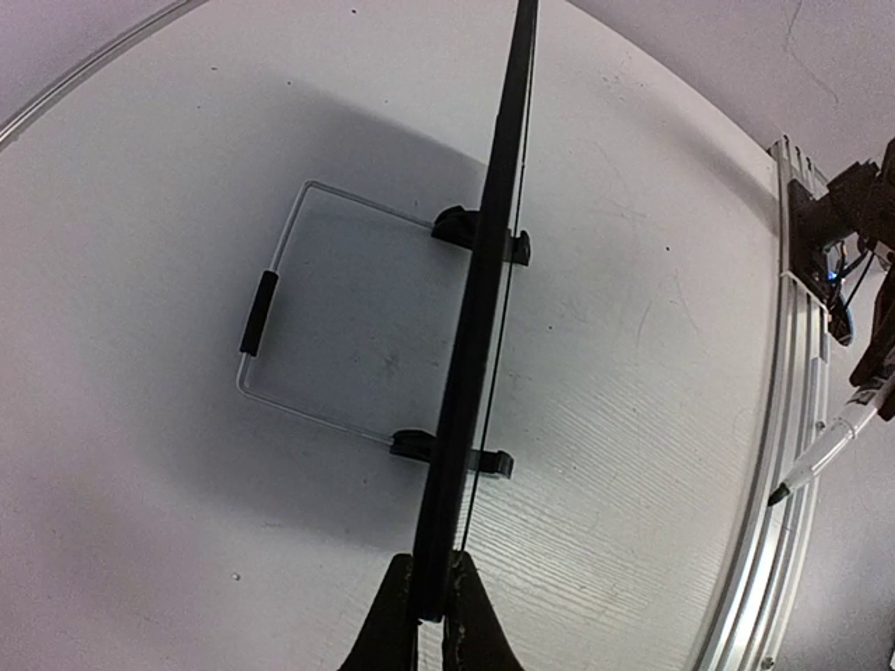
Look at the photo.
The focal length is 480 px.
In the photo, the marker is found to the right of the gripper.
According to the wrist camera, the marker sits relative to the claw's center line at 2 cm up.
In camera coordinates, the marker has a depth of 10 cm.
